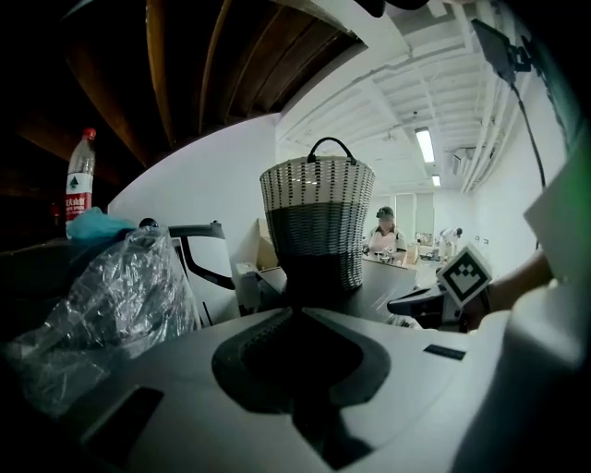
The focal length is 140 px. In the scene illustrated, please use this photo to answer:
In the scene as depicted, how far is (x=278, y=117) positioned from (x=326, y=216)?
1913 mm

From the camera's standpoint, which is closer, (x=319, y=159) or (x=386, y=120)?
(x=319, y=159)

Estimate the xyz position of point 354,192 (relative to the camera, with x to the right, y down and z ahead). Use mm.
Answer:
(184, -137, 391)

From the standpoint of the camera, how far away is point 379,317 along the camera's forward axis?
29.3cm

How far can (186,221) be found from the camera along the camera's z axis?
1.131m

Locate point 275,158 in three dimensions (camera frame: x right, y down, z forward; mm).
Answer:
(-231, -1036, 1663)

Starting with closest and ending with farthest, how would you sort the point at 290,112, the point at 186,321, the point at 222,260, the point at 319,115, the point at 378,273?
the point at 186,321 → the point at 378,273 → the point at 222,260 → the point at 290,112 → the point at 319,115

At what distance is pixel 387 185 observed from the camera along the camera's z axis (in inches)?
163.73

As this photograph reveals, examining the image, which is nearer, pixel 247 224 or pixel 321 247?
pixel 321 247

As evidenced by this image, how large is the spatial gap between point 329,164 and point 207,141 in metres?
1.428

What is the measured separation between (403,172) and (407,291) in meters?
4.227

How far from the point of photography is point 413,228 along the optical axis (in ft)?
14.217

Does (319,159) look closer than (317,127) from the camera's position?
Yes

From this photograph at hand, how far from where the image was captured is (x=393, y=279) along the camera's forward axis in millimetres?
489

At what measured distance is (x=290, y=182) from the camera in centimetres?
38.8

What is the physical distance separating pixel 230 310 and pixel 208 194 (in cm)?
109.5

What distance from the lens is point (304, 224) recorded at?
40.1cm

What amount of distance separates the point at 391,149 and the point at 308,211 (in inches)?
120.64

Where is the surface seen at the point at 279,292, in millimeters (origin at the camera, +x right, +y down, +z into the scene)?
(-49, 193, 471)

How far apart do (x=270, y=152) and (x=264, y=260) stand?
4.345ft

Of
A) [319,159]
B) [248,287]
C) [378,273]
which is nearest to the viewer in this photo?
[319,159]

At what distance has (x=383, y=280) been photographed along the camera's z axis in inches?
19.38

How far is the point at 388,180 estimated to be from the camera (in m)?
3.858
